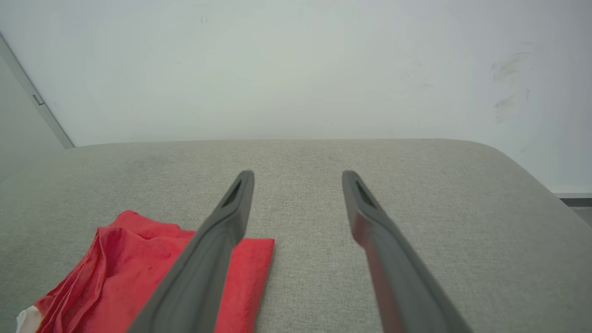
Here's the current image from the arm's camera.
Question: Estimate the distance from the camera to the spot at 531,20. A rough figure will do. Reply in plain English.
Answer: It's roughly 47 centimetres from the lens.

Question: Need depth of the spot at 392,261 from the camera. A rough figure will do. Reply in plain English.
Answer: About 7 centimetres from the camera.

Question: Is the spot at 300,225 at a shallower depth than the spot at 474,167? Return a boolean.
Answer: True

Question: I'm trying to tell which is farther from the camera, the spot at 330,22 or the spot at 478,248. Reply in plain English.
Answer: Farther: the spot at 330,22

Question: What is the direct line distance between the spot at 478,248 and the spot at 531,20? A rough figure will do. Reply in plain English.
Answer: About 56 centimetres.

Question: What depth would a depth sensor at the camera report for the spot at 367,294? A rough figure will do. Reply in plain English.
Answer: Its depth is about 22 centimetres.

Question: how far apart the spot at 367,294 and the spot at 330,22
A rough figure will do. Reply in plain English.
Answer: Just about 55 centimetres.

